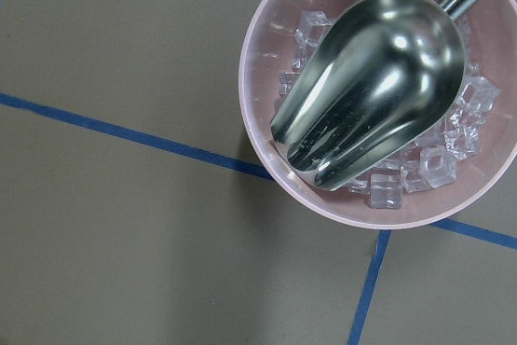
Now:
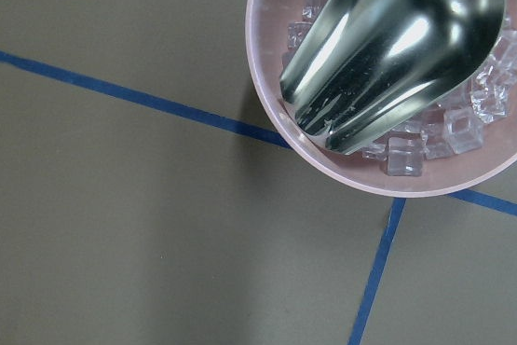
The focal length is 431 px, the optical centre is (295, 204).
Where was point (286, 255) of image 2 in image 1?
[281, 282]
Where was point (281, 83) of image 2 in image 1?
[272, 126]
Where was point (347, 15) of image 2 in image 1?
[331, 65]
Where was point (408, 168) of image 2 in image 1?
[389, 201]
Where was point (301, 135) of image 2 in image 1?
[291, 173]
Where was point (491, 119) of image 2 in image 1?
[464, 156]
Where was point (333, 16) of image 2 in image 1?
[319, 66]
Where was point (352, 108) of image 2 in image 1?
[337, 148]
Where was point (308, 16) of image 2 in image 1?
[297, 66]
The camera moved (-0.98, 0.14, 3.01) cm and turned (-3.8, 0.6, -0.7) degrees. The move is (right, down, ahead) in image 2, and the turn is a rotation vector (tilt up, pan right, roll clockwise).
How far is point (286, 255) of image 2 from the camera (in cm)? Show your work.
Same point in image 1: (281, 282)
Lens distortion: small
Without the rotation = (281, 282) rotated by (3.8, -0.6, 0.7) degrees = (276, 253)
Disparity in x = 276 − 286 = -10 px
Pixels from centre = 276 − 295 = -19 px
Depth = (focal length × move right − pixels from centre × move ahead) ÷ disparity = (431 × (-0.98) − (-19) × 3.01) ÷ (-10) = (-422.38 − (-57.19)) ÷ (-10) = -365.19 ÷ (-10) = 36.5 cm
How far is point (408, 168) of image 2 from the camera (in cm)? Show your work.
Same point in image 1: (389, 201)
Lens distortion: small
Without the rotation = (389, 201) rotated by (3.8, -0.6, 0.7) degrees = (385, 174)
Disparity in x = 385 − 408 = -23 px
Pixels from centre = 385 − 295 = 90 px
Depth = (focal length × move right − pixels from centre × move ahead) ÷ disparity = (431 × (-0.98) − 90 × 3.01) ÷ (-23) = (-422.38 − 270.9) ÷ (-23) = -693.28 ÷ (-23) = 30.1 cm
